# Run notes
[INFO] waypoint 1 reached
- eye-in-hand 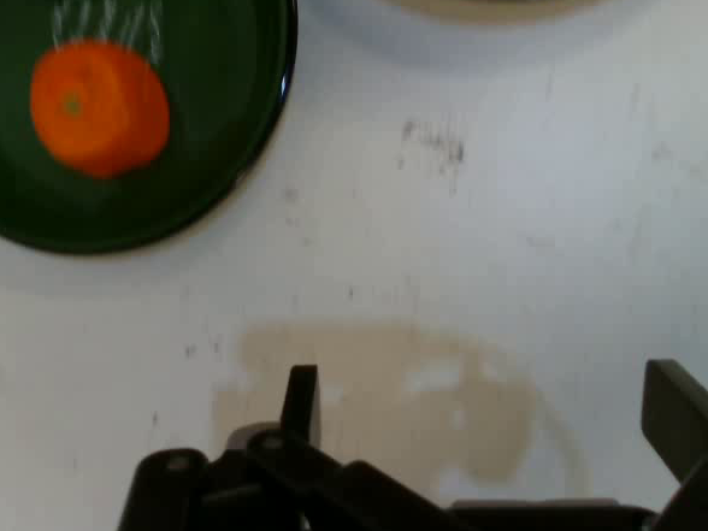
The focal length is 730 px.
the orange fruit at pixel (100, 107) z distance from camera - 35.0 centimetres
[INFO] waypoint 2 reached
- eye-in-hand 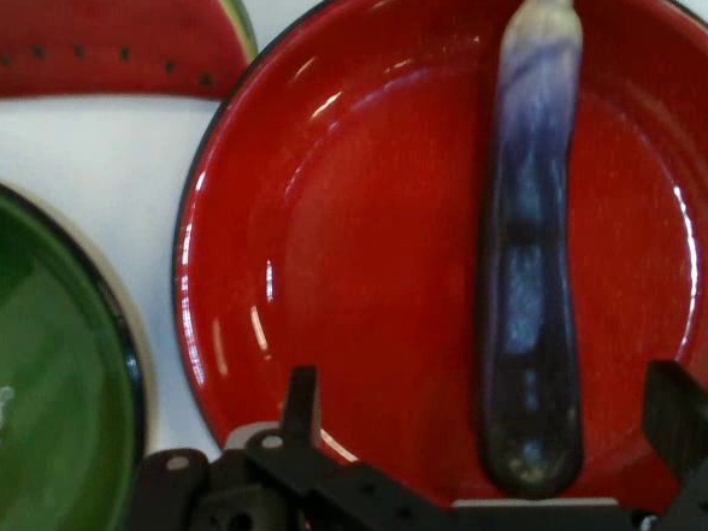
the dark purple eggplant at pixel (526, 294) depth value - 28.3 centimetres
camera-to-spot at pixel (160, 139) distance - 32.5 centimetres
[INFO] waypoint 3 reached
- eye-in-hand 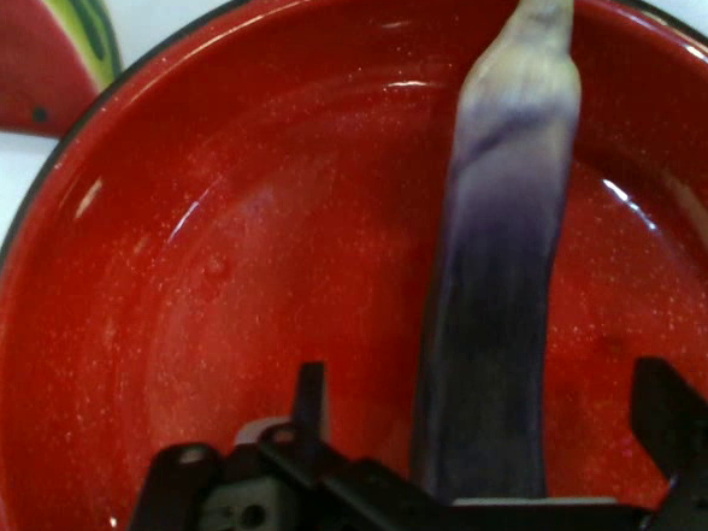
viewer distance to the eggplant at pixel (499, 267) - 19.3 centimetres
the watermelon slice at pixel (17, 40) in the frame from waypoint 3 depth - 20.7 centimetres
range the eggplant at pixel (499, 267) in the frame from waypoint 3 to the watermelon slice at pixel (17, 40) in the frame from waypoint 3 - 15.0 centimetres
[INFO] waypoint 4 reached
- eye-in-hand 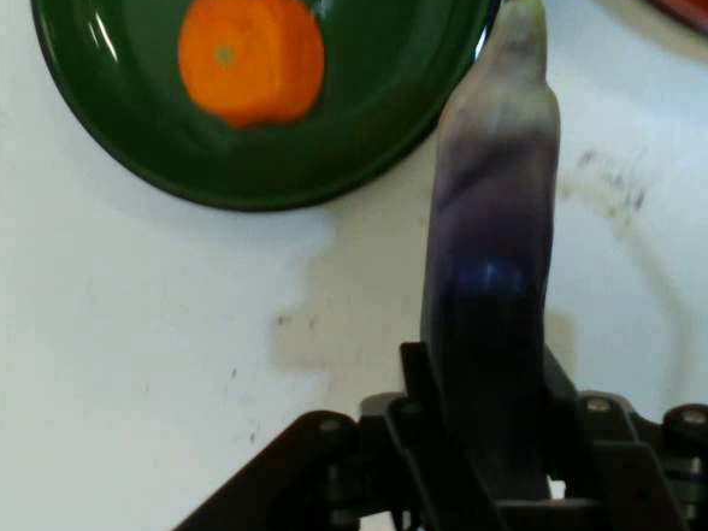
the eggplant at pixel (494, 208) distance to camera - 14.9 centimetres
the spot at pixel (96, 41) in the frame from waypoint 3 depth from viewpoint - 21.5 centimetres
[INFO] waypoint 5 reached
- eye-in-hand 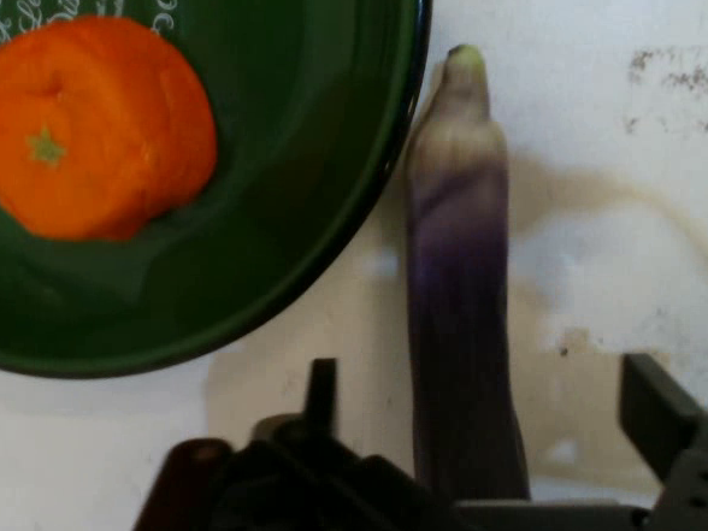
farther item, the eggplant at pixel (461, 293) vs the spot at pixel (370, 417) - The spot at pixel (370, 417)
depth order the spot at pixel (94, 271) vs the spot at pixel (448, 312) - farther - The spot at pixel (94, 271)
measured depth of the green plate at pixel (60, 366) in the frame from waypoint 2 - 32.8 centimetres
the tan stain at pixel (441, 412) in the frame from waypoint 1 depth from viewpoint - 39.0 centimetres
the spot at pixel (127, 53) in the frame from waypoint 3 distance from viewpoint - 22.8 centimetres
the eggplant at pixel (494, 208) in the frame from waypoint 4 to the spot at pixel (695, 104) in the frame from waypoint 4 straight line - 21.6 centimetres
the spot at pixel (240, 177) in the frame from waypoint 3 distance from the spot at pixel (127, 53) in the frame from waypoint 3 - 5.3 centimetres
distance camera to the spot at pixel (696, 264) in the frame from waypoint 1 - 37.2 centimetres
